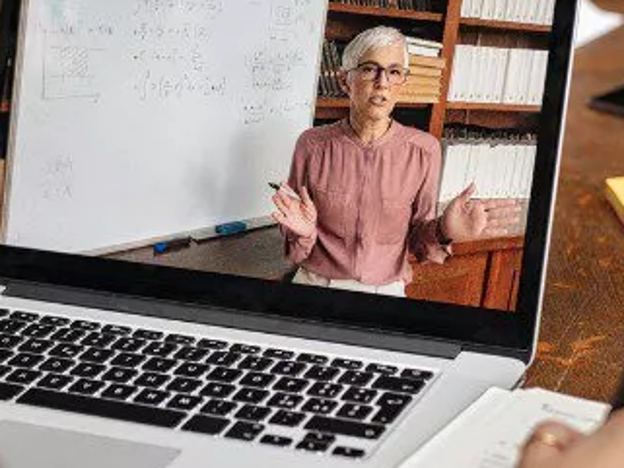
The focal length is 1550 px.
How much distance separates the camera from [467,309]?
0.88 metres

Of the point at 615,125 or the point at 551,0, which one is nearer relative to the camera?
the point at 551,0

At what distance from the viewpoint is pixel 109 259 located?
0.94m

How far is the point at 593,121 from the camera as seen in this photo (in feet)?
4.37

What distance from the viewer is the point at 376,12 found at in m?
0.90

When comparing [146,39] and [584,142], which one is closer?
[146,39]

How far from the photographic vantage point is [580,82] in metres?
1.43

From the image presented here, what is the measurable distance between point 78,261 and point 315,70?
0.62 feet

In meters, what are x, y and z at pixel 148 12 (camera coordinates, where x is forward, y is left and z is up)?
(0.96, 0.10, 0.14)

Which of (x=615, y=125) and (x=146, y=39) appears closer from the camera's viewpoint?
(x=146, y=39)

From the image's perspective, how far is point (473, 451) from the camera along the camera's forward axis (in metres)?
0.75

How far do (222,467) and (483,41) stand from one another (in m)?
0.29

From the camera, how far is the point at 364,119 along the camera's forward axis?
891 mm

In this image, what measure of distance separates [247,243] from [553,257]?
26 cm

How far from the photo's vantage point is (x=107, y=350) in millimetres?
879

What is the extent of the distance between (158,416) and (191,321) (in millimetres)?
127

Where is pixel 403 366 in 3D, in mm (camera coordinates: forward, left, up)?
(862, -51, -73)

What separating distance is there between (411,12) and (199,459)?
295mm

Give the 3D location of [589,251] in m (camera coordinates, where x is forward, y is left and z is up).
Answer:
(1.08, -0.19, -0.01)

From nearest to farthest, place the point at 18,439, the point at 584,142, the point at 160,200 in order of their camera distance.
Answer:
1. the point at 18,439
2. the point at 160,200
3. the point at 584,142

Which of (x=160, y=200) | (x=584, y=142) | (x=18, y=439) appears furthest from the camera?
(x=584, y=142)

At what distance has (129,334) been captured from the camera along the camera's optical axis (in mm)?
900

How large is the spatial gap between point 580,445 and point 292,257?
0.30 m
